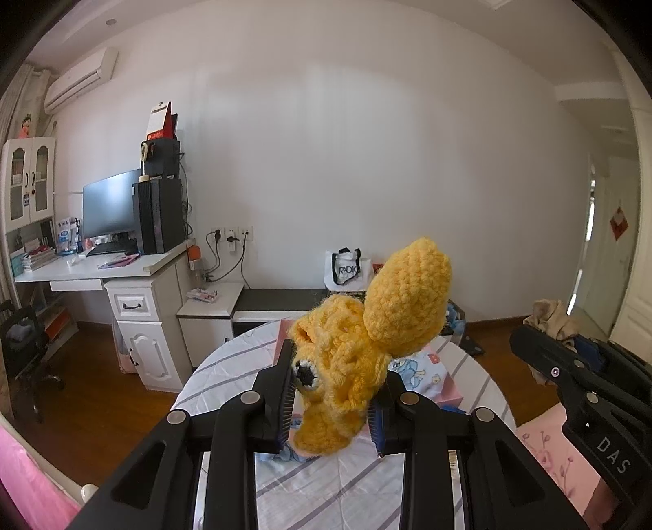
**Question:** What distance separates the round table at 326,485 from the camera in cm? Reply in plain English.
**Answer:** The estimated depth of the round table at 326,485 from the camera is 22 centimeters.

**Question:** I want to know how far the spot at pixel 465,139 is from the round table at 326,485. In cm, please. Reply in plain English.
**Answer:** In the real scene, the spot at pixel 465,139 and the round table at 326,485 are separated by 202 centimeters, point to point.

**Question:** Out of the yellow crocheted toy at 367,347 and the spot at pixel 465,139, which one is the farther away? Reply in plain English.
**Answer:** Measured from the camera, the farther of the yellow crocheted toy at 367,347 and the spot at pixel 465,139 is the spot at pixel 465,139.

